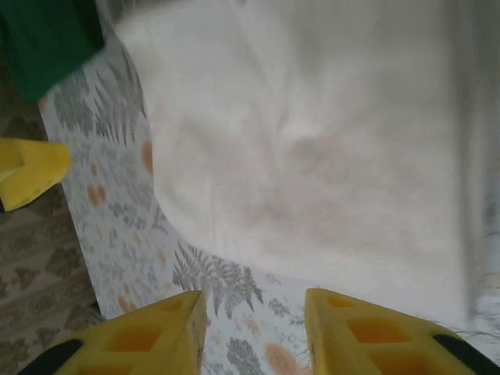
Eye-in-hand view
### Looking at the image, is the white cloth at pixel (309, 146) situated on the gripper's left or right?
Right

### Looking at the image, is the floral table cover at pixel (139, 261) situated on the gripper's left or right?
Left

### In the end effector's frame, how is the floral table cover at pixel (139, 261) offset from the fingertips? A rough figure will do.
Left by 6 inches, down by 8 inches, forward by 11 inches

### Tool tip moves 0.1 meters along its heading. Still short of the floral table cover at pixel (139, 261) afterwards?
Yes

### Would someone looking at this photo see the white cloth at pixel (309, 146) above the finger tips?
Yes

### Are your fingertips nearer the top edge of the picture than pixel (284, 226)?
No

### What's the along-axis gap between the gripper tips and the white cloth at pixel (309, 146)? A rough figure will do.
Approx. 4 inches

